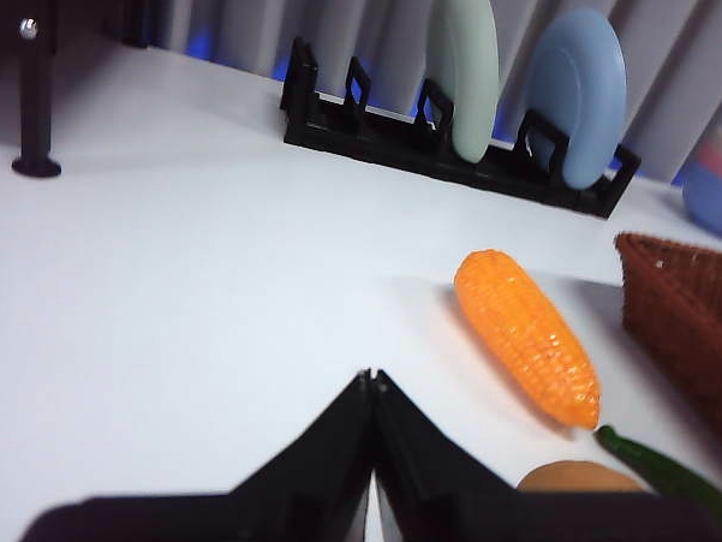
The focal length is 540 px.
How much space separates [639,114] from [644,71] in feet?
0.261

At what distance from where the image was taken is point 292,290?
340 millimetres

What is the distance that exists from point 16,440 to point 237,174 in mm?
283

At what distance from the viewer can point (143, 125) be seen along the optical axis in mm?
471

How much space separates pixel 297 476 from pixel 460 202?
1.625ft

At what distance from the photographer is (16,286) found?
0.272m

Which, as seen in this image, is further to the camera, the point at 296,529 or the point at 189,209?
the point at 189,209

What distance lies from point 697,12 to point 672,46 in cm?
5.4

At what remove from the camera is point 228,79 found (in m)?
0.654

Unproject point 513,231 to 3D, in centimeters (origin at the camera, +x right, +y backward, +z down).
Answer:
(15.0, -53.3, -3.9)

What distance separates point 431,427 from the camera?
9.9 centimetres

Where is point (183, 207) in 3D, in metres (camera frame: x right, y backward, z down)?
(-0.123, -0.381, -0.044)

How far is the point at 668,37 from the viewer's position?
2.539ft

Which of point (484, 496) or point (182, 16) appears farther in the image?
point (182, 16)

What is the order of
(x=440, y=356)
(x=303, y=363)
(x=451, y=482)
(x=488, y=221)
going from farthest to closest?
(x=488, y=221)
(x=440, y=356)
(x=303, y=363)
(x=451, y=482)

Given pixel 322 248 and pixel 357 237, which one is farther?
pixel 357 237

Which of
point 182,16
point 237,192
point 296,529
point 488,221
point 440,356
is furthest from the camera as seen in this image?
point 182,16

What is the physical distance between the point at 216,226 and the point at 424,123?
0.354 metres

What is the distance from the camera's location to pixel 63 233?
31.6 centimetres

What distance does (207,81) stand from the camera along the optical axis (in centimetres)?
62.4

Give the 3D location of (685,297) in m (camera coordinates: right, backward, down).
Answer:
(0.212, -0.355, 0.017)

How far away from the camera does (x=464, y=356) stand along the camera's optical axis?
338mm

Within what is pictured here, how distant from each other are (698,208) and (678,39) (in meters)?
0.251
